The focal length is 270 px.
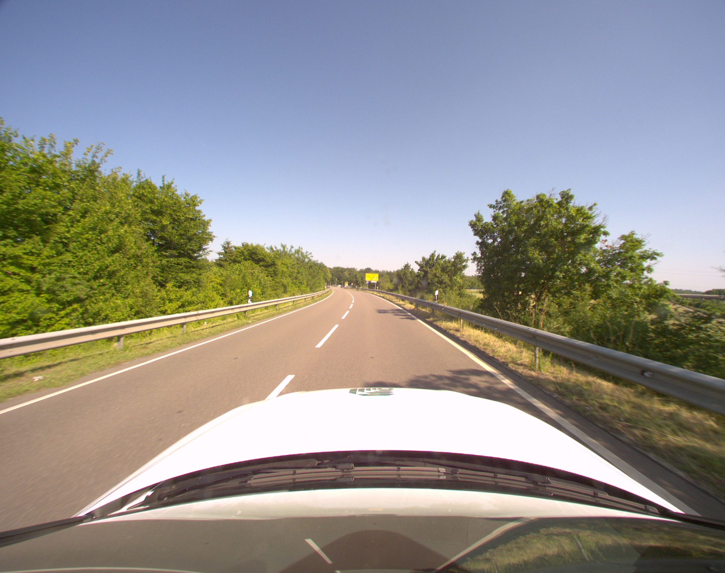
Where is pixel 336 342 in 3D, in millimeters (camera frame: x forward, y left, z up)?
(7274, 833, -1535)

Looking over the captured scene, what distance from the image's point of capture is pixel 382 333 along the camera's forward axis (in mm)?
8573

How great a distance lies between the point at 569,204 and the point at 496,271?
14.6 feet

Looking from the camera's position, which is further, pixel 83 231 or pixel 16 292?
pixel 83 231

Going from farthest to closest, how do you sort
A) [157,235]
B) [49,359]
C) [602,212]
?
[157,235] > [602,212] > [49,359]

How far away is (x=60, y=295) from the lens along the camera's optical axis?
285 inches

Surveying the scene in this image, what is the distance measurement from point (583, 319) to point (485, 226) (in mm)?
7049

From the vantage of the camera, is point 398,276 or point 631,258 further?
point 398,276

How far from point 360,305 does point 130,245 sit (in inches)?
542

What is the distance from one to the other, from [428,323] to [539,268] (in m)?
4.22

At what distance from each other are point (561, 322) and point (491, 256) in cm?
511

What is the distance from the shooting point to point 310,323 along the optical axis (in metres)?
11.0

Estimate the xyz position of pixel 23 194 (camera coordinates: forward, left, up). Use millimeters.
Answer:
(6994, 8873, 2289)

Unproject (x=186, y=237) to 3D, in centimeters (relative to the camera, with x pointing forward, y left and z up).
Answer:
(1207, 806, 206)

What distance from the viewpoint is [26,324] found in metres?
6.38

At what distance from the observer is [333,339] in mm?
7665

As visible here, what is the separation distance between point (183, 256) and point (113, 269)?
4.18 metres

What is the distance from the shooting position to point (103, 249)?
27.7 ft

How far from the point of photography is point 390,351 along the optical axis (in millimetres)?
6159

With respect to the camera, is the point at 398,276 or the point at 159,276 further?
the point at 398,276

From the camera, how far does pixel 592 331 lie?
6421 mm

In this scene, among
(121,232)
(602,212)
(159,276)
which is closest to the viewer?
(121,232)

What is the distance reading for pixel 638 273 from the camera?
8.47 metres
